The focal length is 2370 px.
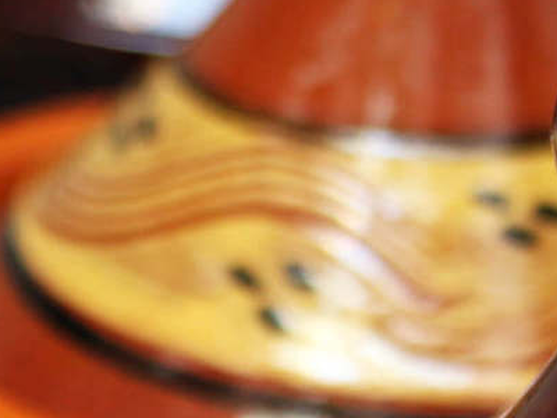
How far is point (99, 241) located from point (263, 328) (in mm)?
55

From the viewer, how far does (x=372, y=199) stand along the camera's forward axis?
537 mm

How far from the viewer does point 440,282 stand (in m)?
0.53

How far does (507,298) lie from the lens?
1.75 ft

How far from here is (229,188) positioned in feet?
1.81

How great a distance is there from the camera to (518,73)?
542 millimetres

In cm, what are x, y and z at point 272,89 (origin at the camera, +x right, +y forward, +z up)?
(0, 55, 3)

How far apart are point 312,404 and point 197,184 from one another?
6cm

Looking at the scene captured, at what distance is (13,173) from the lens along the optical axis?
0.70 metres

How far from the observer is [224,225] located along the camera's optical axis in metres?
0.55

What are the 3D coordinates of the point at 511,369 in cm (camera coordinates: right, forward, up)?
(5, 53, -4)

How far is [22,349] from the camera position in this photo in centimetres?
57

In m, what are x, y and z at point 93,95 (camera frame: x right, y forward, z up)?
(-0.06, 0.77, 0.04)

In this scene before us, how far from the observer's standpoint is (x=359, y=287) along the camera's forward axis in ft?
1.75

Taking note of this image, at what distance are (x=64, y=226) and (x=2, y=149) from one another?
4.8 inches
